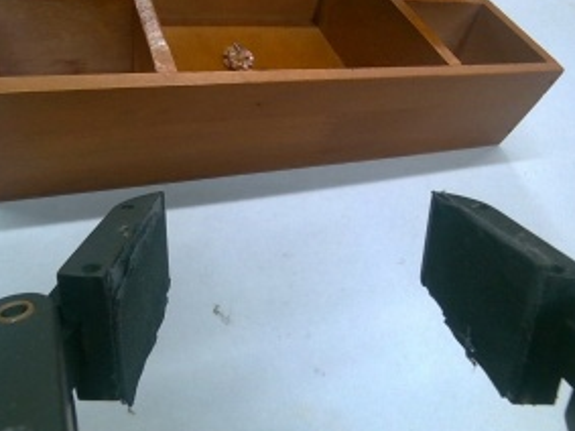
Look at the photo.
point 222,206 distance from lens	0.183 meters
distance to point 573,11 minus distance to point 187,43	0.193 meters
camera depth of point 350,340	0.161 meters
